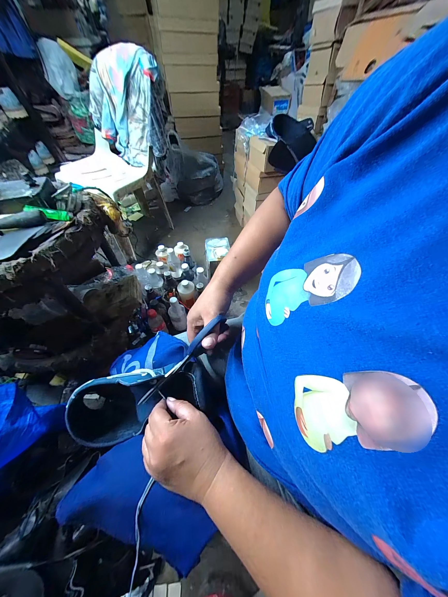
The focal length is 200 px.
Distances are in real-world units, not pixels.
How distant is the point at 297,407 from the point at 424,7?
1052mm

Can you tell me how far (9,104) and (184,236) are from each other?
100.7 cm

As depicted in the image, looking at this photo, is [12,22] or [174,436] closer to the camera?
[174,436]

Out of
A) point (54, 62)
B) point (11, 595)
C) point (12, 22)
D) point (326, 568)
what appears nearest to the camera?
point (326, 568)

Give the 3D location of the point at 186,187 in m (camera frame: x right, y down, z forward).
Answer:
(-0.274, -0.810, 1.442)

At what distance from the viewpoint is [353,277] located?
0.496 feet

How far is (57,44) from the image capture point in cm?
105.5

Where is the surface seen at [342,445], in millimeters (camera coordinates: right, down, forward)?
(76, 94, 126)

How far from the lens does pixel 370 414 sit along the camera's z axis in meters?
0.12

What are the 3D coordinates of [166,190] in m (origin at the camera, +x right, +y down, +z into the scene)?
(-0.418, -0.790, 1.447)

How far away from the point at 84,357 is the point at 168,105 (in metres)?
1.64

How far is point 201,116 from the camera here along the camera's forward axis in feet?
4.68

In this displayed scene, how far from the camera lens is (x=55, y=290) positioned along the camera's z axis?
0.40 m

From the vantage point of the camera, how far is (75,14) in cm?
146.5

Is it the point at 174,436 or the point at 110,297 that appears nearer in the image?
the point at 174,436

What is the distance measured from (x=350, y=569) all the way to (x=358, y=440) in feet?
0.47

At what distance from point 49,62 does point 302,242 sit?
1790 mm

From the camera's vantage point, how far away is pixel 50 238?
1.191ft

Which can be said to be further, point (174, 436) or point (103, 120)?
point (103, 120)

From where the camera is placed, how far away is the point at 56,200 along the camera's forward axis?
0.43 m

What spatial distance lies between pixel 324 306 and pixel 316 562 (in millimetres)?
214

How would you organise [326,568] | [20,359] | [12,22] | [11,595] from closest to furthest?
1. [326,568]
2. [11,595]
3. [20,359]
4. [12,22]

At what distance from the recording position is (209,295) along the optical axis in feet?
1.03
